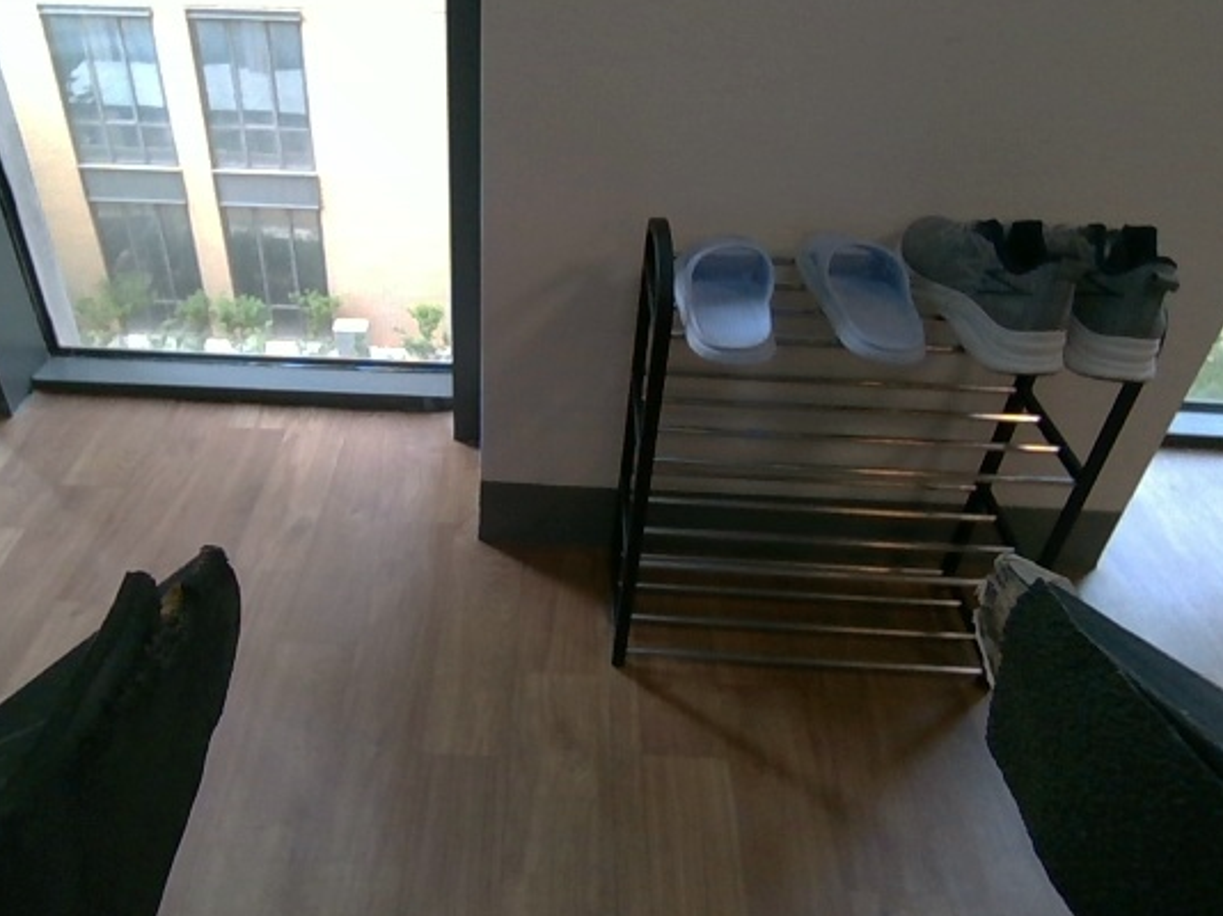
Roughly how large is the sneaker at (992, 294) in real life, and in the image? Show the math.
True size ~ 14.3 cm
Edge pixels: (916, 293), (1071, 297)
Apparent size = sqrt((1071 - 916)**2 + (297 - 293)**2) = 155 px
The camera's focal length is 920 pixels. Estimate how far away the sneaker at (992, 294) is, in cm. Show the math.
Depth = focal length * true size / apparent size = 920 * 14.3 / 155 = 84.9 cm
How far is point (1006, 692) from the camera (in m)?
0.09
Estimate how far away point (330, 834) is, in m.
0.88
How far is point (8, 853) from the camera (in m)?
0.06
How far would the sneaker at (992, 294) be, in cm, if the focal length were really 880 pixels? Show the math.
Depth = focal length * true size / apparent size = 880 * 14.3 / 155 = 81.2 cm
